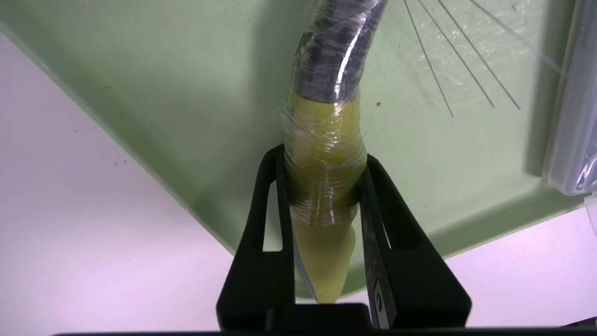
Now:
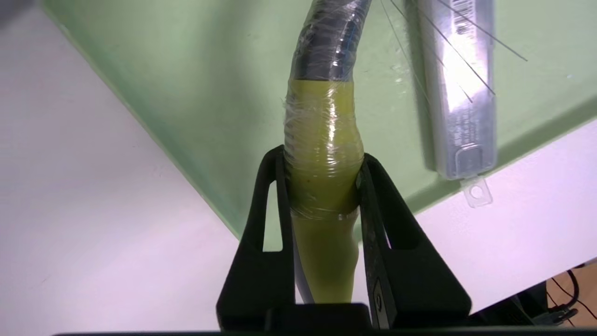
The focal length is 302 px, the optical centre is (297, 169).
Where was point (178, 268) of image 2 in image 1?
[160, 285]
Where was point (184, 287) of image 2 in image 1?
[171, 305]
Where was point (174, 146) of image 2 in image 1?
[136, 131]
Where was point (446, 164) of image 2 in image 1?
[570, 173]
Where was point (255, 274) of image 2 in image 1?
on the gripper
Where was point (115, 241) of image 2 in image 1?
[70, 253]
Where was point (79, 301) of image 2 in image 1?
[38, 317]
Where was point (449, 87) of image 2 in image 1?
out of view
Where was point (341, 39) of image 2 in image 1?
moved
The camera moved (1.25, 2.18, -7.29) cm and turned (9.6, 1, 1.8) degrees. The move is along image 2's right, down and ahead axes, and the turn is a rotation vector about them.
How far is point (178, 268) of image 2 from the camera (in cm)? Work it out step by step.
Match in image 1: (160, 285)
Lens distortion: small
With the camera's turn undone = (160, 285) rotated by (-9.6, -1, -1.8) degrees = (146, 354)
Shift in y = 354 − 268 = 86 px
Pixels from centre = 354 − 169 = 185 px
Depth = (focal length × move down − pixels from centre × move ahead) / shift = (302 × 2.18 − 185 × (-7.29)) / 86 = (658.36 − (-1348.65)) / 86 = 2007.01 / 86 = 23.3 cm
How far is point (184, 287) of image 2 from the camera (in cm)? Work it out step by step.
Match in image 1: (171, 305)
Lens distortion: small
With the camera's turn undone = (171, 305) rotated by (-9.6, -1, -1.8) degrees = (157, 378)
Shift in y = 378 − 287 = 91 px
Pixels from centre = 378 − 169 = 209 px
Depth = (focal length × move down − pixels from centre × move ahead) / shift = (302 × 2.18 − 209 × (-7.29)) / 91 = (658.36 − (-1523.61)) / 91 = 2181.97 / 91 = 24.0 cm
